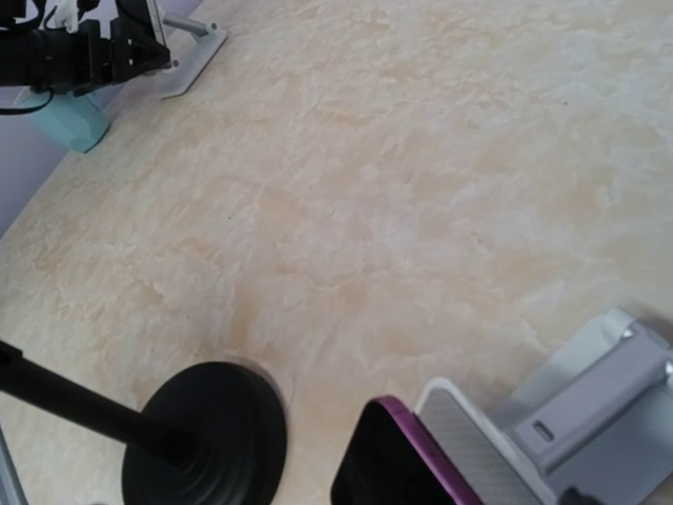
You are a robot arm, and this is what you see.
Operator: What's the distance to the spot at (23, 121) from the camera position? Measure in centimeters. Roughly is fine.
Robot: 70cm
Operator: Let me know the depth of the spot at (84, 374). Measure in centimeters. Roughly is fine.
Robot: 40cm
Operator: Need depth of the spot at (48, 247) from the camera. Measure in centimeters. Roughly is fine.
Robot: 57cm
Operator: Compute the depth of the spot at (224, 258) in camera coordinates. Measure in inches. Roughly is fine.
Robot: 15in
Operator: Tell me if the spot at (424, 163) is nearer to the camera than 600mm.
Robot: yes
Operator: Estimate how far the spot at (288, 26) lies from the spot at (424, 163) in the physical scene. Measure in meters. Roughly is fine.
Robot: 0.31m
